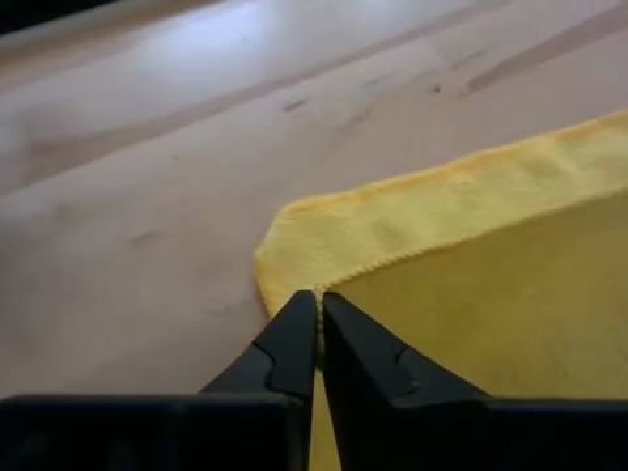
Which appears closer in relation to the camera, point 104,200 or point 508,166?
point 104,200

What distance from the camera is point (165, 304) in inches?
6.36

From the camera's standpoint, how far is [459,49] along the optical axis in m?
0.237

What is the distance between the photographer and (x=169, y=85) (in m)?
0.207

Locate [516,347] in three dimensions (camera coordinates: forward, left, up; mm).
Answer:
(169, -78, -44)

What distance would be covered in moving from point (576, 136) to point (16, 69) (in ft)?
0.923

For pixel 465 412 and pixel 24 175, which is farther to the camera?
pixel 24 175

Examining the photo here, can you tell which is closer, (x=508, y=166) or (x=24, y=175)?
(x=24, y=175)

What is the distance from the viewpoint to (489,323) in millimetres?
172

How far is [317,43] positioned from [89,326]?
0.179 m

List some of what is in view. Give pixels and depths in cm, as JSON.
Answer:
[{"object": "hem", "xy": [387, 225], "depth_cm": 18.4}]

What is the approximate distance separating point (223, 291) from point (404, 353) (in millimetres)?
108

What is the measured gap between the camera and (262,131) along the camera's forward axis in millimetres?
201

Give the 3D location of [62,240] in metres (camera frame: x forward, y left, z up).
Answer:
(0.167, 0.104, -0.002)

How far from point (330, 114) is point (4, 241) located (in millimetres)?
155

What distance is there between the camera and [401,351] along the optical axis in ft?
0.238

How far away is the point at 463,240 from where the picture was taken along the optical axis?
0.184 metres

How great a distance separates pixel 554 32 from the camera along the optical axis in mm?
250
